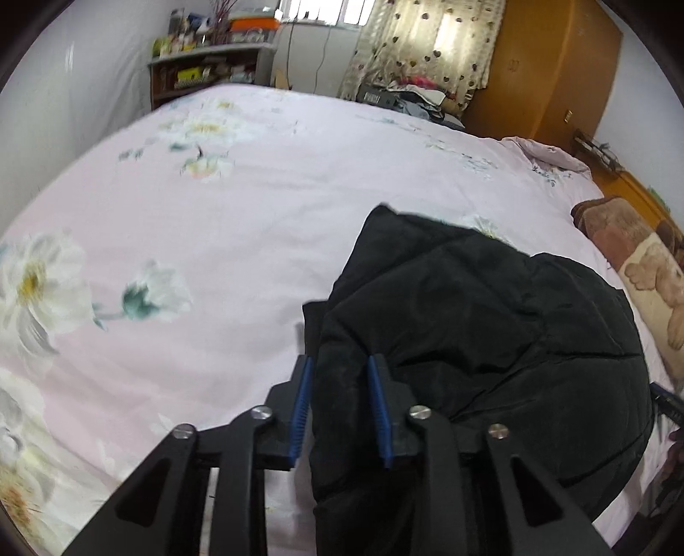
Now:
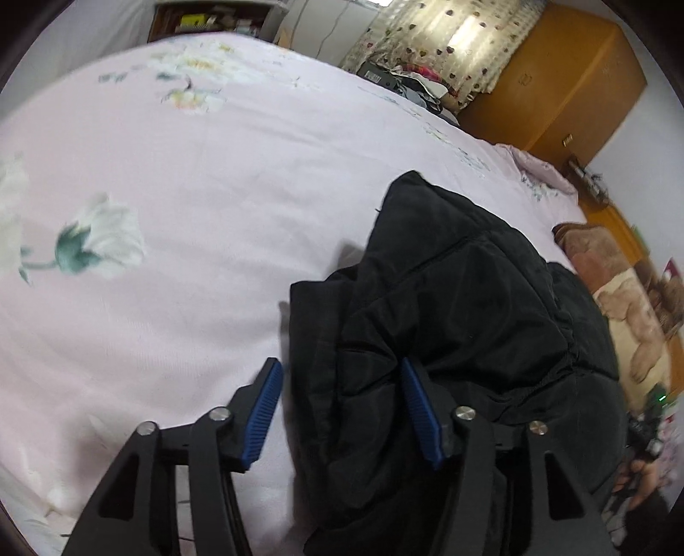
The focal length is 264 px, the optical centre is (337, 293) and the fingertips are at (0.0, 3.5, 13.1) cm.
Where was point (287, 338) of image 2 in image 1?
[303, 348]
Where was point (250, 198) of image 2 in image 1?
[265, 247]
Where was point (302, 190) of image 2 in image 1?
[308, 234]
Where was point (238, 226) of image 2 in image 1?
[259, 271]
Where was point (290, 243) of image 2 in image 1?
[302, 277]
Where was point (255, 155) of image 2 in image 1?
[265, 210]
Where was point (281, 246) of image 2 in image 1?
[295, 281]
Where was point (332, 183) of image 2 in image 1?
[333, 221]
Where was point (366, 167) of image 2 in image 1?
[364, 199]
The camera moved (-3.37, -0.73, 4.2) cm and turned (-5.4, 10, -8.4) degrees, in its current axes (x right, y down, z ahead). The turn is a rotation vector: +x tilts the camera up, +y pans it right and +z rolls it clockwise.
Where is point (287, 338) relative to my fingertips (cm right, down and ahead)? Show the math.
In image 1: (303, 348)
Lens distortion: small
With the camera's turn undone = (303, 348) rotated by (5.4, -10, 8.4) degrees = (249, 315)
Disparity in x = 249 − 287 = -38 px
Pixels from centre = 249 − 337 = -88 px
Depth = (focal length × move right − pixels from centre × move ahead) / disparity = (264 × (-3.37) − (-88) × 4.2) / (-38) = (-889.68 − (-369.6)) / (-38) = -520.08 / (-38) = 13.7 cm
Right of the camera = (x − centre x) × depth / focal length = (287 − 337) × 13.7 / 264 = -2.6 cm
Down from the camera = (y − centre y) × depth / focal length = (338 − 293) × 13.7 / 264 = 2.3 cm
Offset = (right, down, depth) − fingertips = (-2.6, 2.3, 13.7) − (0.0, 3.5, 13.1) = (-2.6, -1.2, 0.6) cm
Between the fingers? maybe
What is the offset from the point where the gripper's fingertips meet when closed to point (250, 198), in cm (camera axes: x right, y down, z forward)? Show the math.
In image 1: (265, 247)
Lens distortion: too large to triangulate
Depth ≈ 17.2 cm
Right of the camera ≈ -6.2 cm
Down from the camera ≈ -6.8 cm
Offset = (right, down, depth) − fingertips = (-6.2, -6.8, 17.2) − (0.0, 3.5, 13.1) = (-6.2, -10.3, 4.1) cm
Between the fingers? no
